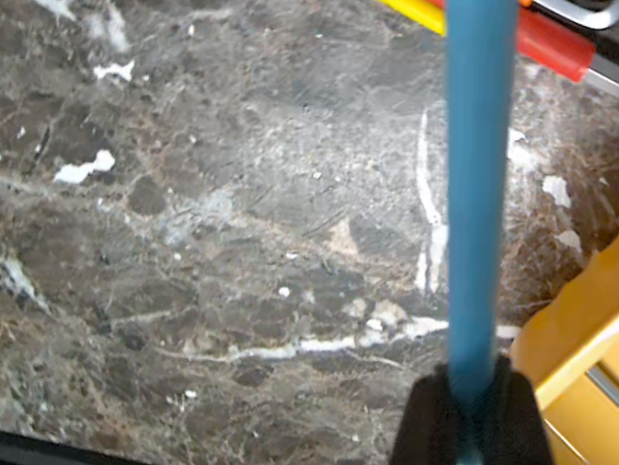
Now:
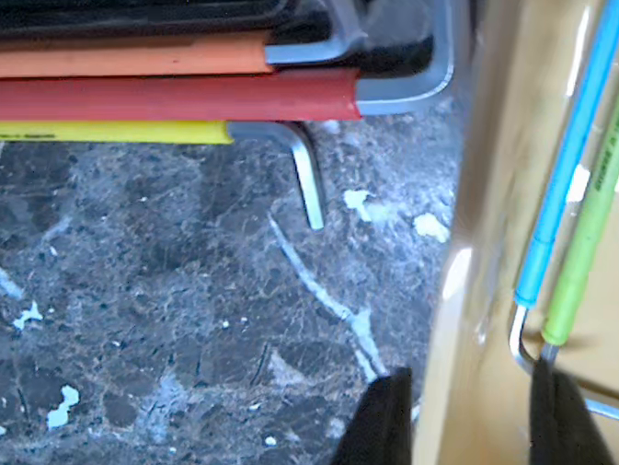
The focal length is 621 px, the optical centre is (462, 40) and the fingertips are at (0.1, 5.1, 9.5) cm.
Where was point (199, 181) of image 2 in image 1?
[383, 50]
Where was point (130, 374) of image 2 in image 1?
[185, 171]
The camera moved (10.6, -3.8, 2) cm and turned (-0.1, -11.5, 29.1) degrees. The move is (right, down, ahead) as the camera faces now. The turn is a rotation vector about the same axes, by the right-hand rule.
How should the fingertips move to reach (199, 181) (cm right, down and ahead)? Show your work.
Match in image 1: (383, 50)
Lens distortion: small
With the camera's turn undone = (383, 50) rotated by (0.1, 11.5, -29.1) degrees = (517, 55)
Parallax in x = 517 - 199 = 318 px
Pixels from centre = 517 - 462 = 55 px
Depth = (focal length * move right - pixels from centre * move ahead) / parallax = (621 * 10.6 - 55 * 2) / 318 = (6582.6 - 110) / 318 = 6472.6 / 318 = 20.4 cm
Right of the camera: about -8.6 cm
Down from the camera: about 4.3 cm
Offset = (right, down, depth) - fingertips = (-8.6, 4.3, 20.4) - (0.1, 5.1, 9.5) = (-8.7, -0.8, 10.9) cm
Would the fingertips close on that exact spot? no
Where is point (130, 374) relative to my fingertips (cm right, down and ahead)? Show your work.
Match in image 1: (185, 171)
Lens distortion: small
With the camera's turn undone = (185, 171) rotated by (0.1, 11.5, -29.1) degrees = (410, 245)
Parallax in x = 410 - 130 = 280 px
Pixels from centre = 410 - 462 = -52 px
Depth = (focal length * move right - pixels from centre * move ahead) / parallax = (621 * 10.6 - (-52) * 2) / 280 = (6582.6 - (-104)) / 280 = 6686.6 / 280 = 23.9 cm
Right of the camera: about -12.8 cm
Down from the camera: about 12.0 cm
Offset = (right, down, depth) - fingertips = (-12.8, 12.0, 23.9) - (0.1, 5.1, 9.5) = (-12.9, 6.9, 14.4) cm
Would the fingertips close on that exact spot? no
